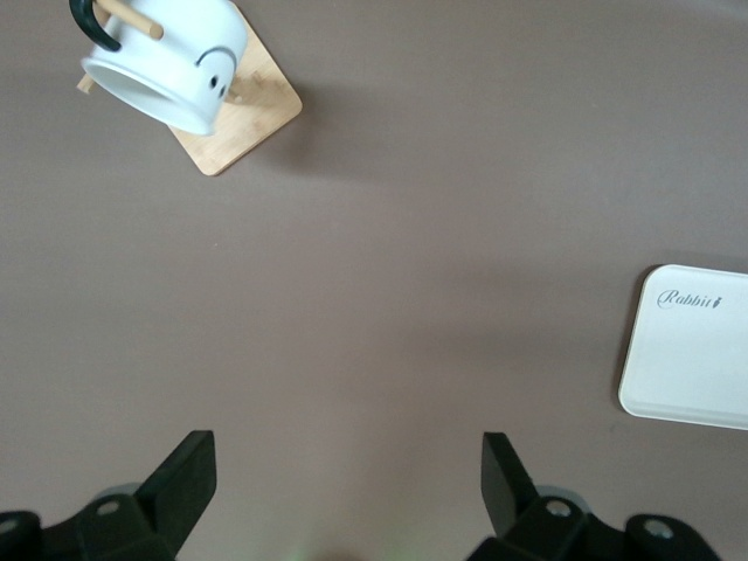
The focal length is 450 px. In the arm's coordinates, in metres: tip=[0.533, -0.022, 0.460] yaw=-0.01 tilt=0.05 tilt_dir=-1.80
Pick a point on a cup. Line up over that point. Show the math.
Cup: at (175, 78)
Spot straight below the gripper: (374, 285)
Error right in the picture ≈ -0.128 m
Error up in the picture ≈ 0.185 m
Picture right, in the arm's axes = (cos(yaw), sin(yaw)) = (cos(-0.01), sin(-0.01)) = (1.000, -0.010)
Picture up, in the arm's axes = (-sin(yaw), cos(yaw)) = (0.010, 1.000)
Move = error right · picture right + error up · picture up = -0.128 · (1.000, -0.010) + 0.185 · (0.010, 1.000) = (-0.126, 0.186) m
Target = tip + move = (0.533, -0.022) + (-0.126, 0.186) = (0.407, 0.164) m
Distance to move = √((-0.126)² + 0.186²) = 0.225 m
Lined up before moving (within 0.02 m)? 0.225 ≥ 0.02, so no
